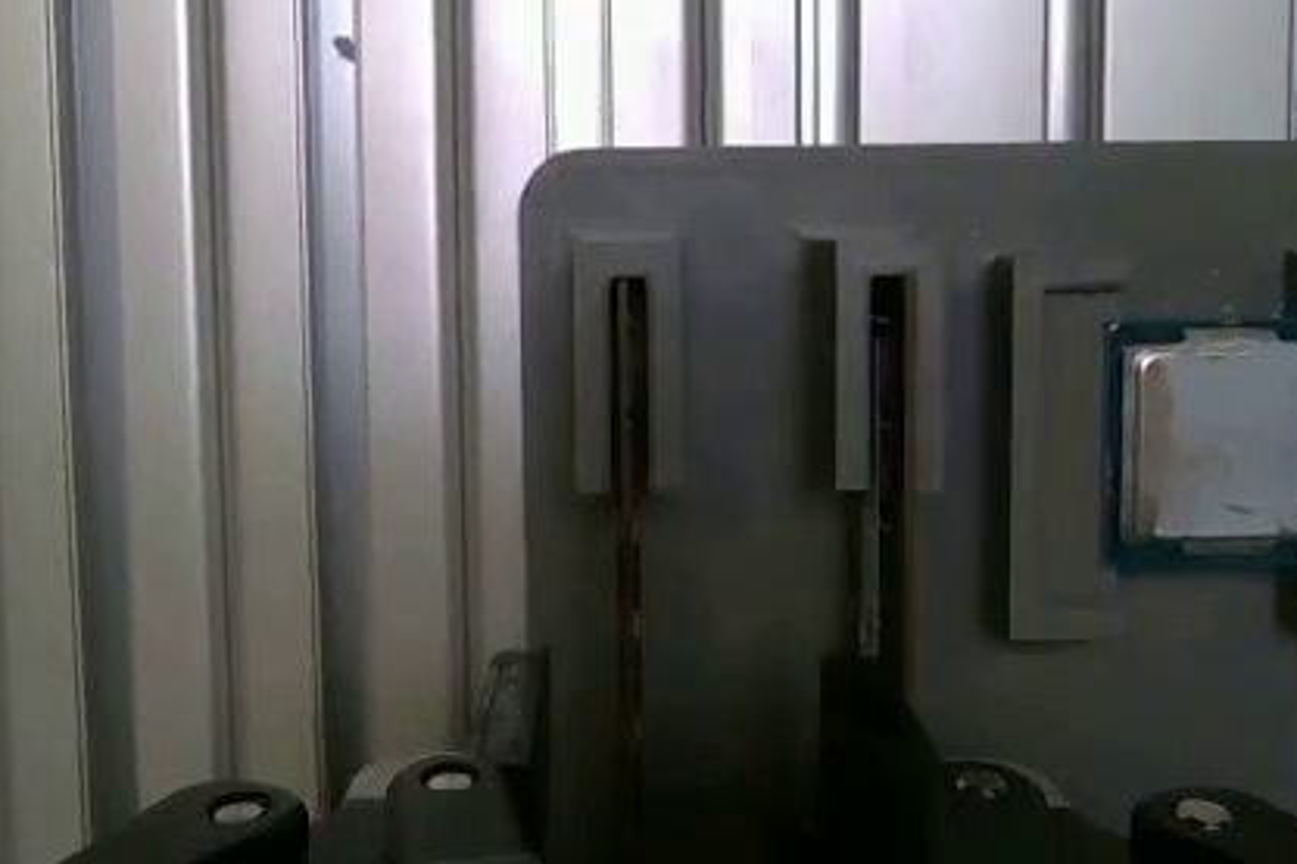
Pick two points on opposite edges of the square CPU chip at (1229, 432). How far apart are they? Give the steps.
Physical span ≈ 3.7 cm
Edge pixels: (1229, 322), (1229, 566)
Span in the image = 566 - 322 = 244 px
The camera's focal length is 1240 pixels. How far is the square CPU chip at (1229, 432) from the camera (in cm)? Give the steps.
Distance from the camera = focal length * physical span / span in the image = 1240 * 3.7 / 244 = 18.8 cm
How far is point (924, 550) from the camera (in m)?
0.19
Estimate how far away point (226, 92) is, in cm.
19.7
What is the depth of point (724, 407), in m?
0.19
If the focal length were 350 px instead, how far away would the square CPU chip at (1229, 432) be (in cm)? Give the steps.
Distance from the camera = focal length * physical span / span in the image = 350 * 3.7 / 244 = 5.3 cm
